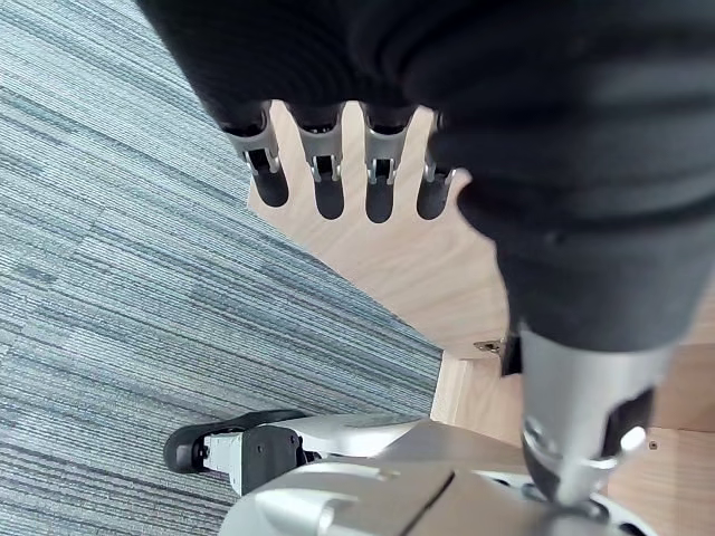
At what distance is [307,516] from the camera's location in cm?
7.2

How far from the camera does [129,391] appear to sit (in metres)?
0.452

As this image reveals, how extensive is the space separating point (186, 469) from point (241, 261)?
0.296m

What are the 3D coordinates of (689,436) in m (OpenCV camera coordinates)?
(0.528, 0.260, 0.549)

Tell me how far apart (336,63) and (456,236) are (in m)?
0.289

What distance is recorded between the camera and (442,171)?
0.139 metres

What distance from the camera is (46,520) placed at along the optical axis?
385 mm

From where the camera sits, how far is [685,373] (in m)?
0.361

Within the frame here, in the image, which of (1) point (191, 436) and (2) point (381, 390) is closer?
(1) point (191, 436)

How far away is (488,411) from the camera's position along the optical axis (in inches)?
22.62

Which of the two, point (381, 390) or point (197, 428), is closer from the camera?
point (197, 428)

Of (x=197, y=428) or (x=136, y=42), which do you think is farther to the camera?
(x=136, y=42)

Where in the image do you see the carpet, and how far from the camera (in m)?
(134,278), 0.488 m

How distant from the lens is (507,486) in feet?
0.267

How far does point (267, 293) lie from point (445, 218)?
0.341 meters

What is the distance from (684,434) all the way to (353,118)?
72.1 centimetres

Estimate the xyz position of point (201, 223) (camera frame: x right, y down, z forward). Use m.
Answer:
(-0.264, -0.085, 0.543)

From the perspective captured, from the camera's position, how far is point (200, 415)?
477 millimetres
